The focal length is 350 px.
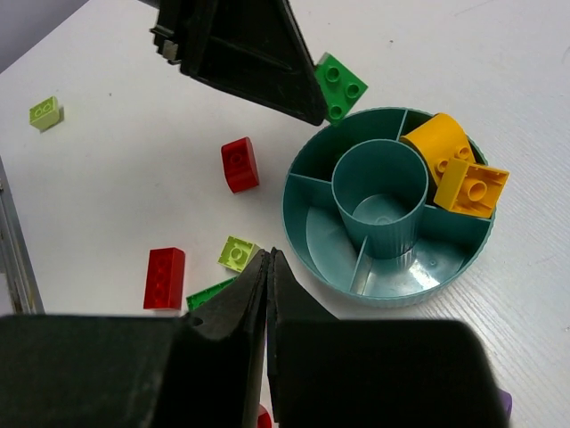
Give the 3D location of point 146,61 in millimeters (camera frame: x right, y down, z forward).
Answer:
(-212, -241, 528)

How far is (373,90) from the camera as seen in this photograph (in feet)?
1.282

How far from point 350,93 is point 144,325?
0.685 feet

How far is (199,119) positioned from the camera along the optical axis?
0.455 meters

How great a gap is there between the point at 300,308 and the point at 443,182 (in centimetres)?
17.8

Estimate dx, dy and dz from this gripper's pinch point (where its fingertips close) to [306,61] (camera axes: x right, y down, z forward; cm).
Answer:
(1.8, -10.6, 4.6)

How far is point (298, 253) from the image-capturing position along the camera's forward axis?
26.1 cm

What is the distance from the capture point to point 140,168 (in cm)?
45.8

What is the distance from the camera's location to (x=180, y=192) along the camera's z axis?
424 mm

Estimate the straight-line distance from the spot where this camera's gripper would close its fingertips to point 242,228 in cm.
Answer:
23.6

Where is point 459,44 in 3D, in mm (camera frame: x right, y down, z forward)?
(190, -192, 378)

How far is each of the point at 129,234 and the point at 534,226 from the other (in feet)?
1.399

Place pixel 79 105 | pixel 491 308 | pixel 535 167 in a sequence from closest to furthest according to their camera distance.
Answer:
pixel 491 308 < pixel 535 167 < pixel 79 105

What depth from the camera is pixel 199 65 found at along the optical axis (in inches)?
7.27

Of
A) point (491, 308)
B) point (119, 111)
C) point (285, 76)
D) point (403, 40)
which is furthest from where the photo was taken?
point (119, 111)

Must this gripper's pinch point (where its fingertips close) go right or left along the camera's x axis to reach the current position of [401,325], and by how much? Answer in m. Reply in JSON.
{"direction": "right", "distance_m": 0.018}

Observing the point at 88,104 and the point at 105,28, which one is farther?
the point at 105,28

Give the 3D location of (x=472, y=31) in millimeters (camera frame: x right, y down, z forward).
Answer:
(206, -206, 379)

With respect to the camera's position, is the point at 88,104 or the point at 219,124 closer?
the point at 219,124

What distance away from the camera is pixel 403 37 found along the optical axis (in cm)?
40.3

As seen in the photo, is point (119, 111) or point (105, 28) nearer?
point (119, 111)

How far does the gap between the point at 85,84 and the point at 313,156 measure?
461 mm

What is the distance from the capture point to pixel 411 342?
0.032 m

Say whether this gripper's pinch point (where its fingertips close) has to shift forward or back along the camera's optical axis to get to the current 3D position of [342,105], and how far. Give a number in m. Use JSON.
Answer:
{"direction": "forward", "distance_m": 0.067}

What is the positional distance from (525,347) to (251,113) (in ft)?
1.194

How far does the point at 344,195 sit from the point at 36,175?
1.597ft

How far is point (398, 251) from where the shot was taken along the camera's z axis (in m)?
0.285
